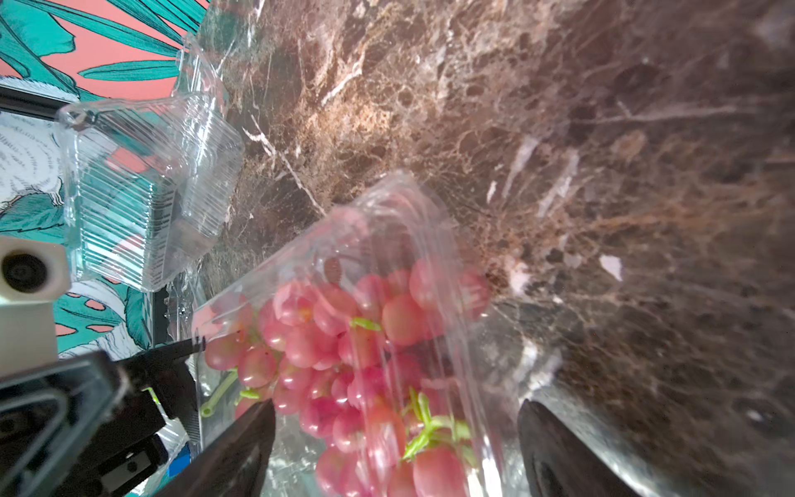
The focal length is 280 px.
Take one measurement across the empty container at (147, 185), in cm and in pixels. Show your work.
Real span ≈ 15.6 cm
Edge pixels: (146, 101), (161, 286)
Span in the image = √((161 − 146)² + (286 − 101)²) = 186 px
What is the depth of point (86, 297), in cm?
53.8
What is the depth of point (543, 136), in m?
0.106
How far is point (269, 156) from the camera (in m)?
0.251
